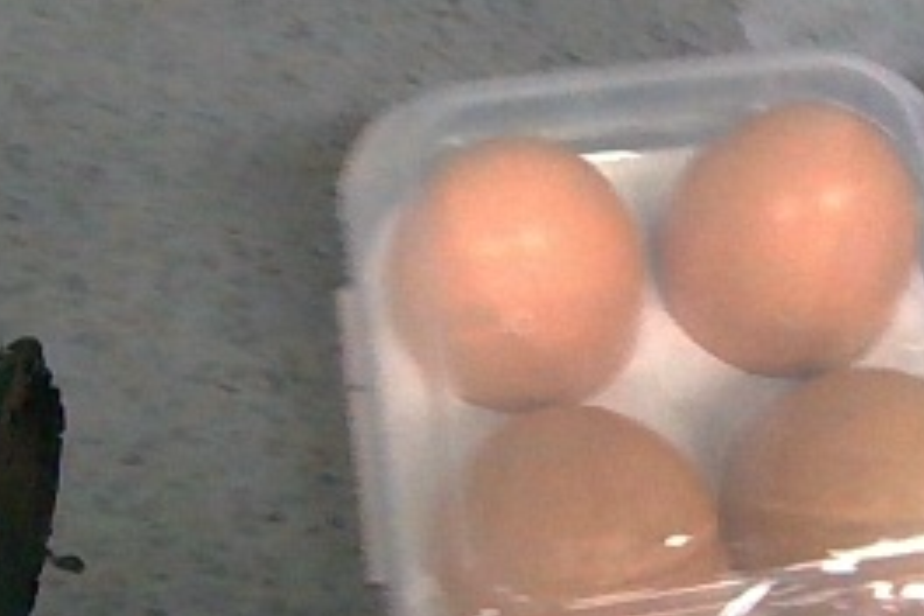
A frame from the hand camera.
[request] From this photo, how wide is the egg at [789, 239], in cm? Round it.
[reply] Side to side, the width of the egg at [789, 239] is about 4 centimeters.
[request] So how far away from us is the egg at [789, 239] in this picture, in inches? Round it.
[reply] In this image, the depth of the egg at [789, 239] is roughly 9 inches.
